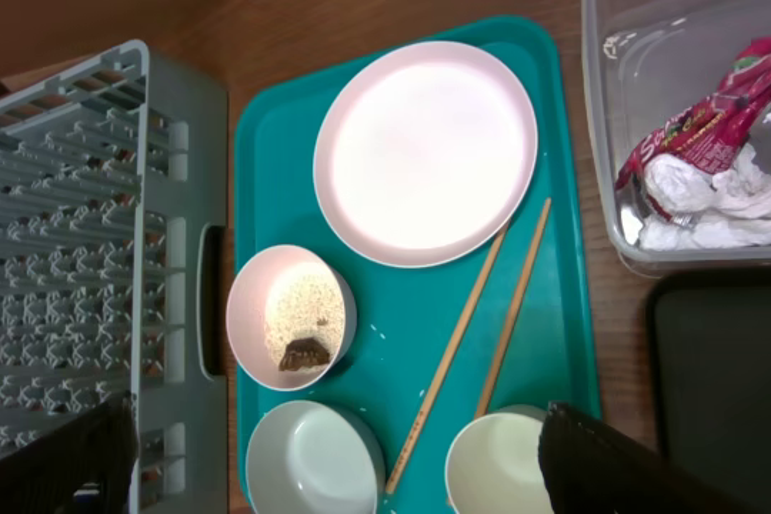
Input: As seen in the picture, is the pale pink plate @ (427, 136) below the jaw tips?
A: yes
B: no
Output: B
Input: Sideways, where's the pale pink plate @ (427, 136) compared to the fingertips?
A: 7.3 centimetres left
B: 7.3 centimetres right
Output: B
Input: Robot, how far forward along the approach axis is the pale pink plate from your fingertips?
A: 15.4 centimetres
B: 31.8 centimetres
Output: B
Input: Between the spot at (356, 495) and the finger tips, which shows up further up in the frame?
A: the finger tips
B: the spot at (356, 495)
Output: A
